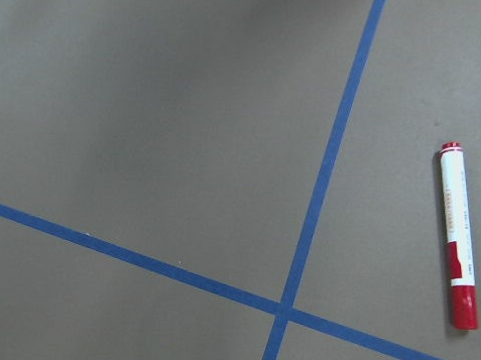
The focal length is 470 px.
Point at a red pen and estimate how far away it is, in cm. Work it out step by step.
Pixel: (453, 173)
Endpoints: (451, 142), (466, 329)
Size in pixels = √((466 - 451)² + (329 - 142)²) = 188 px
True size ≈ 14.5 cm
Distance = focal length × true size / size in pixels = 470 × 14.5 / 188 = 36.2 cm
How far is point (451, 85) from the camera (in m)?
0.394
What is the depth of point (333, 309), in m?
0.359
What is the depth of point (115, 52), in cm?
44.2
